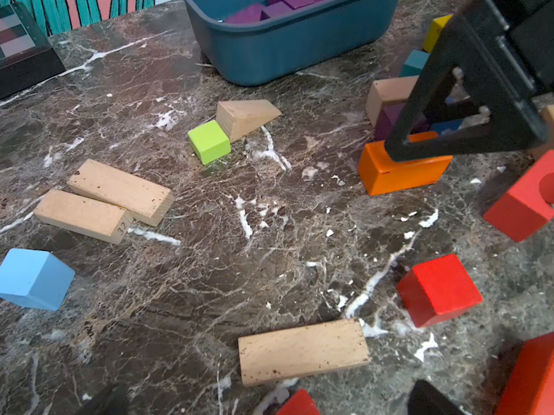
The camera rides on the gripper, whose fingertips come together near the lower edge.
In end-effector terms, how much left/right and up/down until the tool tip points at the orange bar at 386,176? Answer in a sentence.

Depth aside, aligning with the orange bar at 386,176 needs a move of 3.6 in right and 0.9 in up.

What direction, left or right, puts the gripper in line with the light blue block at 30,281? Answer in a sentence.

The light blue block at 30,281 is positioned to the gripper's left.

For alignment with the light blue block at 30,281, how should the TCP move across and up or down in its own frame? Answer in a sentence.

The sideways and vertical offset from the gripper's axis to the light blue block at 30,281 is 5.9 in left and 0.8 in down.

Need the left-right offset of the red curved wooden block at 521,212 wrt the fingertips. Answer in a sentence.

Lining my fingers up with the red curved wooden block at 521,212 takes a sideways move of 6.9 in right.

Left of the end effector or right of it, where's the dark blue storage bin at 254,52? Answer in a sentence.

To center on the dark blue storage bin, the arm must translate left.

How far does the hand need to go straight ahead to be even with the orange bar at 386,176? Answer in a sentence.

In the gripper's forward direction, the gap from the tips to the orange bar at 386,176 measures 6.0 in.

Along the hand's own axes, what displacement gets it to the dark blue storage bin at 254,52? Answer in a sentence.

Measured from the fingertips in the end effector's frame, the dark blue storage bin at 254,52 lies 0.4 in left, 4.2 in up and 10.3 in forward.

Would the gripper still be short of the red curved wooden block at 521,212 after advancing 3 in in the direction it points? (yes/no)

yes

